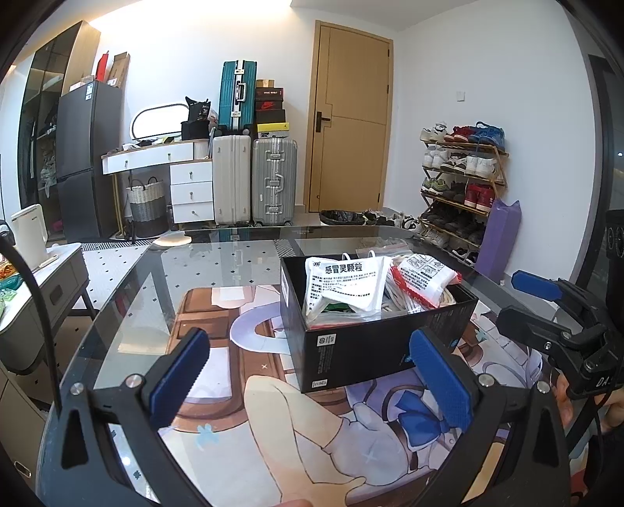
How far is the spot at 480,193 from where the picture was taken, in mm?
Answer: 1191 mm.
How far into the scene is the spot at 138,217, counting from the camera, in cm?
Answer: 158.5 cm.
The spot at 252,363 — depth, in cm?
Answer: 20.6 cm.
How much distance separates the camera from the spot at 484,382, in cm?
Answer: 6.1 cm.
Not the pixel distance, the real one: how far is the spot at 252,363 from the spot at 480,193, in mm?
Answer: 1580 mm.
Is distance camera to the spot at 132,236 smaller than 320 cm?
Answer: Yes.
